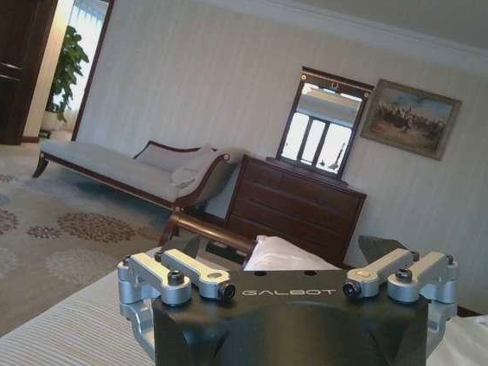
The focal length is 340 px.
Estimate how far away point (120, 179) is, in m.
3.073
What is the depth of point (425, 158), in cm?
330.1
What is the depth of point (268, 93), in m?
3.557
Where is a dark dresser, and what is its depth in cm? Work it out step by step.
Position in the image: (280, 201)
Edge pixels: (234, 190), (354, 227)
Span in pixels = sqrt((354 - 234)^2 + (227 - 190)^2) = 126 px
Actual span: about 112.3 cm
Distance from the camera = focal length * actual span / span in pixels = 340 * 112.3 / 126 = 303.0 cm
